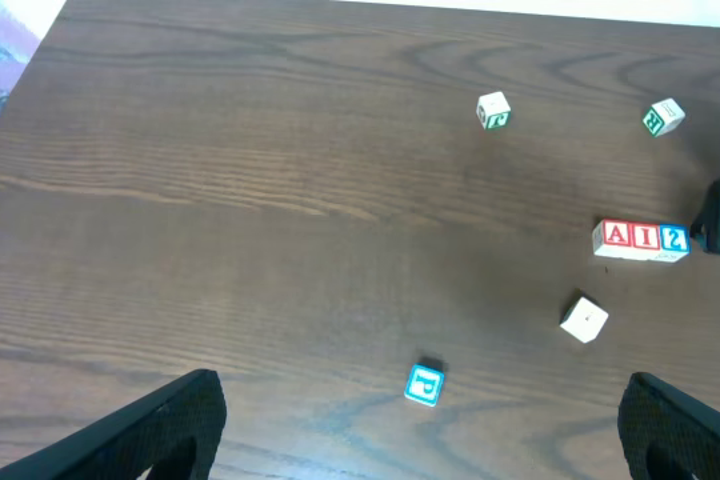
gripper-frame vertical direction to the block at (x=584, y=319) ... down
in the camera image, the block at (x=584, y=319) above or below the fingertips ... above
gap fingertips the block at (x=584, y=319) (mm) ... 367
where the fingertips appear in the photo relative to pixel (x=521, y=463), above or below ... above
